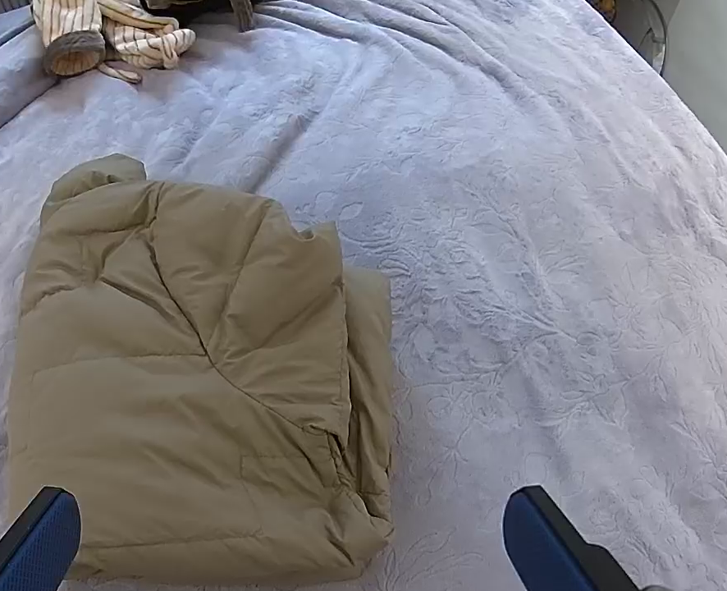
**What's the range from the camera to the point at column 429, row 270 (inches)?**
20.1 inches

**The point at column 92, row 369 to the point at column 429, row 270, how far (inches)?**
13.1 inches

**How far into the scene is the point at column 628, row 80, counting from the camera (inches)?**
29.7 inches

